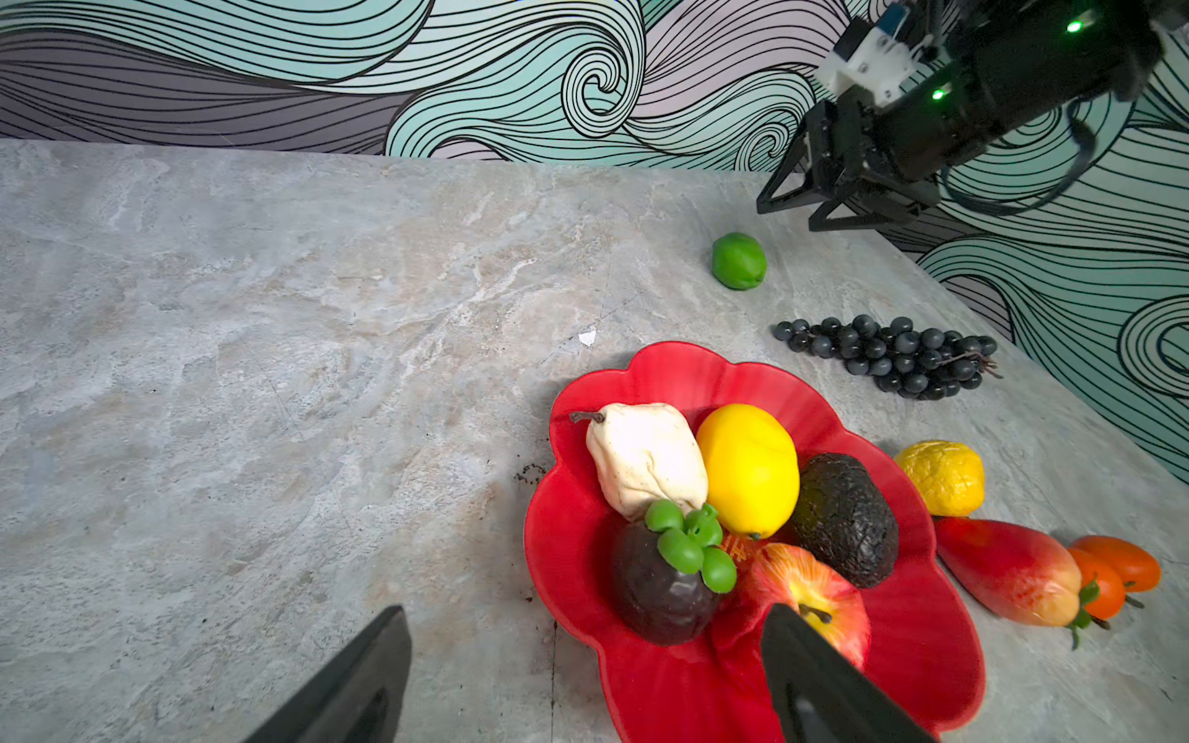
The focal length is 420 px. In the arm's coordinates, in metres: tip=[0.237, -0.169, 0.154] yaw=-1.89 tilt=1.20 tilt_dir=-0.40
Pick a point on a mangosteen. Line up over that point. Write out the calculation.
Mangosteen: at (657, 595)
Going straight down, the gripper lands at: (518, 709)
Offset right in the picture ~ 0.057 m
Offset up in the picture ~ 0.036 m
Picture right, in the arm's axes = (cos(yaw), sin(yaw)) = (cos(-1.89), sin(-1.89)) = (-0.314, -0.949)
Picture up, in the arm's axes = (-sin(yaw), cos(yaw)) = (0.949, -0.314)
Move = offset right * picture right + offset up * picture up = 0.057 * (-0.314, -0.949) + 0.036 * (0.949, -0.314) = (0.016, -0.065) m
Goal = tip + move = (0.237, -0.169) + (0.016, -0.065) = (0.253, -0.234) m
Length of the move = sqrt(0.016**2 + (-0.065)**2) = 0.067 m
Already lined up (within 0.02 m)? 0.067 >= 0.02, so no
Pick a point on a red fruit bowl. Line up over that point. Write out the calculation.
Red fruit bowl: at (675, 372)
Going straight down, the gripper lands at: (518, 709)
Offset right in the picture ~ 0.095 m
Offset up in the picture ~ 0.187 m
Picture right, in the arm's axes = (cos(yaw), sin(yaw)) = (cos(-1.89), sin(-1.89)) = (-0.314, -0.949)
Picture up, in the arm's axes = (-sin(yaw), cos(yaw)) = (0.949, -0.314)
Move = offset right * picture right + offset up * picture up = 0.095 * (-0.314, -0.949) + 0.187 * (0.949, -0.314) = (0.148, -0.149) m
Goal = tip + move = (0.237, -0.169) + (0.148, -0.149) = (0.385, -0.318) m
Length of the move = sqrt(0.148**2 + (-0.149)**2) = 0.210 m
Already lined up (within 0.02 m)? 0.210 >= 0.02, so no
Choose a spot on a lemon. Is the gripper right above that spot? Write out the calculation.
Lemon: at (750, 466)
Going straight down, the gripper lands at: (518, 709)
Offset right in the picture ~ 0.124 m
Offset up in the picture ~ 0.106 m
Picture right, in the arm's axes = (cos(yaw), sin(yaw)) = (cos(-1.89), sin(-1.89)) = (-0.314, -0.949)
Picture up, in the arm's axes = (-sin(yaw), cos(yaw)) = (0.949, -0.314)
Move = offset right * picture right + offset up * picture up = 0.124 * (-0.314, -0.949) + 0.106 * (0.949, -0.314) = (0.062, -0.151) m
Goal = tip + move = (0.237, -0.169) + (0.062, -0.151) = (0.299, -0.320) m
Length of the move = sqrt(0.062**2 + (-0.151)**2) = 0.163 m
Lined up (within 0.02 m)? 0.163 >= 0.02, so no
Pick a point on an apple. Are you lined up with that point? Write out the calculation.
Apple: at (804, 589)
Going straight down, the gripper lands at: (518, 709)
Offset right in the picture ~ 0.126 m
Offset up in the picture ~ 0.037 m
Picture right, in the arm's axes = (cos(yaw), sin(yaw)) = (cos(-1.89), sin(-1.89)) = (-0.314, -0.949)
Picture up, in the arm's axes = (-sin(yaw), cos(yaw)) = (0.949, -0.314)
Move = offset right * picture right + offset up * picture up = 0.126 * (-0.314, -0.949) + 0.037 * (0.949, -0.314) = (-0.004, -0.131) m
Goal = tip + move = (0.237, -0.169) + (-0.004, -0.131) = (0.233, -0.300) m
Length of the move = sqrt((-0.004)**2 + (-0.131)**2) = 0.131 m
Lined up (within 0.02 m)? 0.131 >= 0.02, so no
